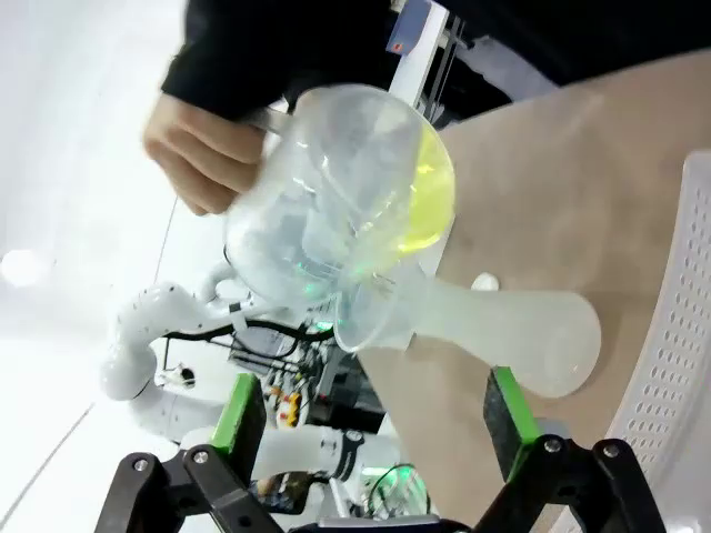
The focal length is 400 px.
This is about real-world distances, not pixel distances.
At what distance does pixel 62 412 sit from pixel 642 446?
13.966 feet

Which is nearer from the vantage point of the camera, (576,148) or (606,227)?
(606,227)

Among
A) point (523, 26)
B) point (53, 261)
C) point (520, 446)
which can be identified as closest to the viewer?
point (520, 446)

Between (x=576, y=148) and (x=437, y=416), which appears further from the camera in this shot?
(x=437, y=416)

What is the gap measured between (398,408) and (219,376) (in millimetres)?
4032

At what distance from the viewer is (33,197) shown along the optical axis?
3518 mm

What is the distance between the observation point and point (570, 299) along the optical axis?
0.331m

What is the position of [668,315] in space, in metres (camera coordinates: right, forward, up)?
(0.187, 0.190, -0.026)

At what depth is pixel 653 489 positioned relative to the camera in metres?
0.203

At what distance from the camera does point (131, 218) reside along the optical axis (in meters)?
3.944

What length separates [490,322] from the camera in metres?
0.297

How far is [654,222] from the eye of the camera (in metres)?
0.283

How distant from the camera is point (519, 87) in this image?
2.349 meters

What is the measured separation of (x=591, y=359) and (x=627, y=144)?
22.3 centimetres

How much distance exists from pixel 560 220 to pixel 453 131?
1.542ft

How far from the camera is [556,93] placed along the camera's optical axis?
0.478 metres

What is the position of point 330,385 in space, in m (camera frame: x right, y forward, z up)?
(-0.143, 2.013, -0.584)

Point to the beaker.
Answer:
[334, 200]
